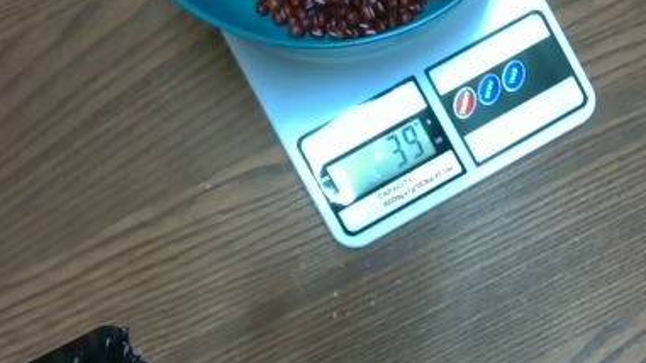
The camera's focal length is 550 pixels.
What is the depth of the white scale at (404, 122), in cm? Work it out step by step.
Actual size ≈ 15.1 cm
Edge pixels: (283, 146), (546, 4)
Size in pixels = √((546 − 283)² + (146 − 4)²) = 299 px
Distance from the camera = focal length × actual size / size in pixels = 550 × 15.1 / 299 = 27.8 cm
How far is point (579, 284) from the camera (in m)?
0.286
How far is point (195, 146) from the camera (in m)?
0.293
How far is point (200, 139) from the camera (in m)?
0.294
